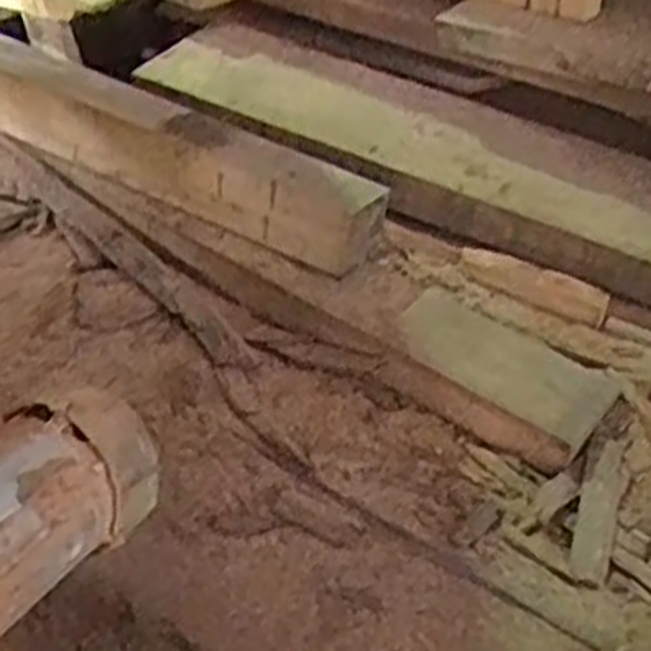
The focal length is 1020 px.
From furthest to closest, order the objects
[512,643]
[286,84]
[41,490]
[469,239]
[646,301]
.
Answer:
[286,84] → [469,239] → [646,301] → [512,643] → [41,490]

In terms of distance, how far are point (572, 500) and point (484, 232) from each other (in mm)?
476

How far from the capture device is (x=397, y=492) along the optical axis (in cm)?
119.1

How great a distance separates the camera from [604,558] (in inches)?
43.82

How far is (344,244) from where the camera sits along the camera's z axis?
4.704 ft

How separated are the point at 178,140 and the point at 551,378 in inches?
25.39

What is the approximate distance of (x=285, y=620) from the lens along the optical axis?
1.064 meters

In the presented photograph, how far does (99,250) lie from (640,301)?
777 millimetres

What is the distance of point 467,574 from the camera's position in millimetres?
1095

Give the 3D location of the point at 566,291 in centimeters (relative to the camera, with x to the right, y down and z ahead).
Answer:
(33.9, -4.7, 142.9)

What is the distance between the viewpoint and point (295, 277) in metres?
1.407

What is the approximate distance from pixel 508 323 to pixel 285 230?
0.345m

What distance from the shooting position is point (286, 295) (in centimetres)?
141.0

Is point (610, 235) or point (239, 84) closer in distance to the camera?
point (610, 235)

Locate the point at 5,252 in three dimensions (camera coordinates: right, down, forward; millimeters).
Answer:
(-472, -108, 1530)

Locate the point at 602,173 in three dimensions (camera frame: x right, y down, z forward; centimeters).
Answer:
(44.9, -24.7, 164.2)

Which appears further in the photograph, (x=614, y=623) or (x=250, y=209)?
(x=250, y=209)

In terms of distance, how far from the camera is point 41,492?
2.484ft

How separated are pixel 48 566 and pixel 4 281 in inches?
33.06

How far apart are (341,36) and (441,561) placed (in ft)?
3.773

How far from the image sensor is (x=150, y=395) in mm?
1316

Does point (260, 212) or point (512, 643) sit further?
point (260, 212)

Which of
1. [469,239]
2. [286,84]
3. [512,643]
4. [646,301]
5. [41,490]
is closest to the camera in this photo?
[41,490]
